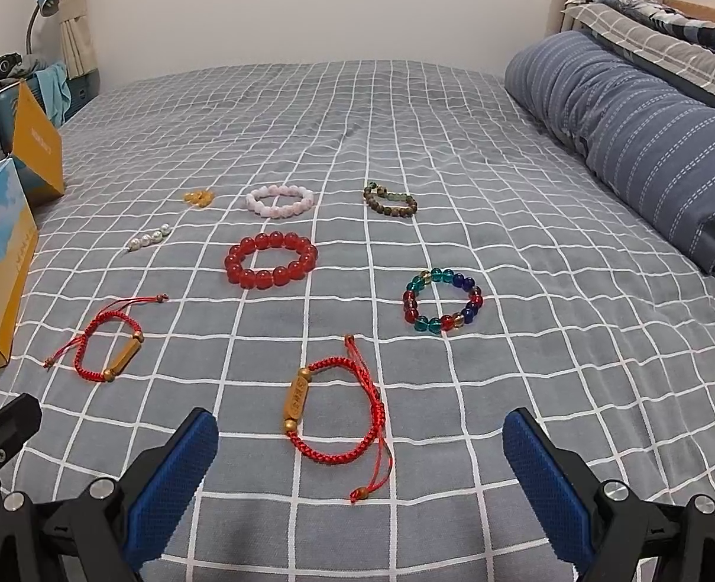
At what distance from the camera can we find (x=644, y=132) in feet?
1.22

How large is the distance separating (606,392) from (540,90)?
2.581ft

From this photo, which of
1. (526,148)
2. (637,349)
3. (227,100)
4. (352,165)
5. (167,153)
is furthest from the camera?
(227,100)

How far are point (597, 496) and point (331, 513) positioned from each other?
13.0cm

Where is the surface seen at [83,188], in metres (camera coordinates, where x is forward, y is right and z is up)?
(0.466, -0.459, 0.179)

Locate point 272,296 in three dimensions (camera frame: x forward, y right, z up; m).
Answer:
(0.269, -0.063, -0.004)

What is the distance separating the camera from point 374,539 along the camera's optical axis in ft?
0.47

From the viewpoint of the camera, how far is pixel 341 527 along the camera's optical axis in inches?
5.81

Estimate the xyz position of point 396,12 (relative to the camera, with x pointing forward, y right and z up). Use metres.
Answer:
(0.921, 0.119, 0.905)

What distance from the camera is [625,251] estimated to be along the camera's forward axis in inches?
12.91

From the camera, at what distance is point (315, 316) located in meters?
0.26

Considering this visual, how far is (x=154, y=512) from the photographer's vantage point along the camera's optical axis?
63 mm

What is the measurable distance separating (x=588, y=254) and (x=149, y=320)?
0.41m

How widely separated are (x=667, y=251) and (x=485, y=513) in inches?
15.86

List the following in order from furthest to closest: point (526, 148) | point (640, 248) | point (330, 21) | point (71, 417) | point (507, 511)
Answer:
point (330, 21) → point (526, 148) → point (640, 248) → point (71, 417) → point (507, 511)

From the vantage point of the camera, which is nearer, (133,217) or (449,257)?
(449,257)

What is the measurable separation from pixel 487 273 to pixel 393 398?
5.92 inches

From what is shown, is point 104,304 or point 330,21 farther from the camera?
point 330,21

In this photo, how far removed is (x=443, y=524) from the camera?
149 millimetres

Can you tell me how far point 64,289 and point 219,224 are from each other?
17.6 centimetres

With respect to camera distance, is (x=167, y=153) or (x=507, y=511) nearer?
(x=507, y=511)

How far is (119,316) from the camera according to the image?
0.24 meters

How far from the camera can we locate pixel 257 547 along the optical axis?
0.443 feet
